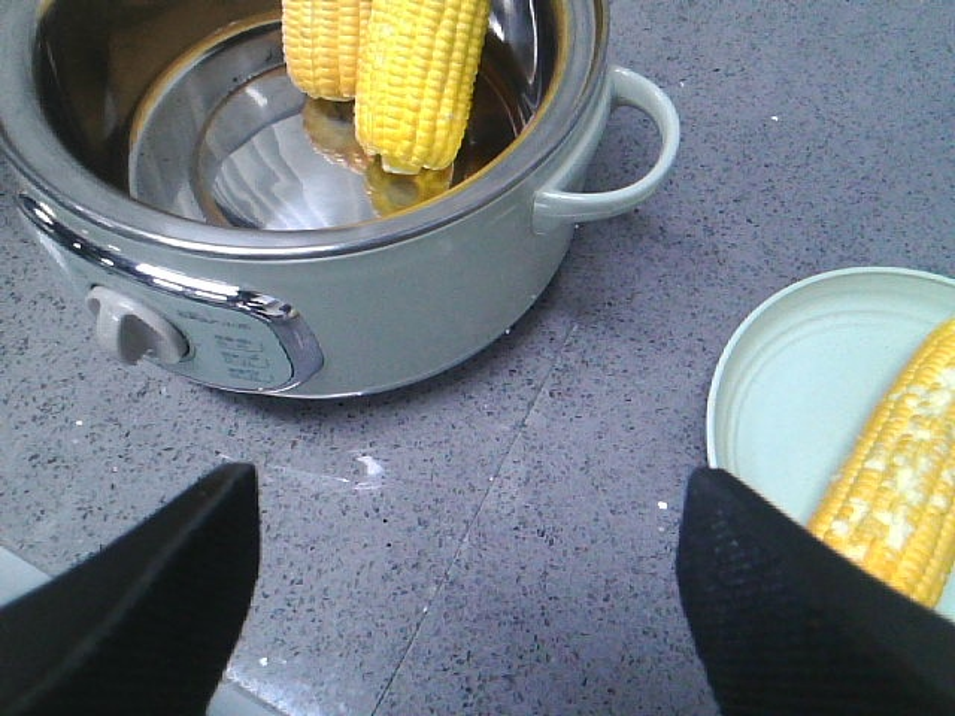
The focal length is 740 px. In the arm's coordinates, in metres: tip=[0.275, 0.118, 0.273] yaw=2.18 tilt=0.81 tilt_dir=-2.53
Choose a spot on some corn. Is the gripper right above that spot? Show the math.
Corn: pixel (423, 45)
Spot straight below the gripper: (468, 620)
Error right in the image ≈ -0.024 m
Error up in the image ≈ 0.212 m
Image right, in the arm's axes = (cos(yaw), sin(yaw)) = (cos(2.18), sin(2.18)) = (-0.572, 0.820)
Image up, in the arm's axes = (-sin(yaw), cos(yaw)) = (-0.820, -0.572)
Move = error right × image right + error up × image up = -0.024 × (-0.572, 0.820) + 0.212 × (-0.820, -0.572) = (-0.160, -0.141) m
New position = tip + move = (0.275, 0.118) + (-0.160, -0.141) = (0.115, -0.023) m
Distance to move = √((-0.160)² + (-0.141)²) = 0.213 m
Lined up (within 0.02 m)? 0.213 ≥ 0.02, so no
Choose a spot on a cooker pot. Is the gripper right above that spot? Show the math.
Cooker pot: pixel (233, 249)
Spot straight below the gripper: (468, 620)
Error right in the image ≈ -0.079 m
Error up in the image ≈ 0.100 m
Image right, in the arm's axes = (cos(yaw), sin(yaw)) = (cos(2.18), sin(2.18)) = (-0.572, 0.820)
Image up, in the arm's axes = (-sin(yaw), cos(yaw)) = (-0.820, -0.572)
Move = error right × image right + error up × image up = -0.079 × (-0.572, 0.820) + 0.100 × (-0.820, -0.572) = (-0.037, -0.122) m
New position = tip + move = (0.275, 0.118) + (-0.037, -0.122) = (0.238, -0.004) m
Distance to move = √((-0.037)² + (-0.122)²) = 0.127 m
Lined up (within 0.02 m)? 0.127 ≥ 0.02, so no
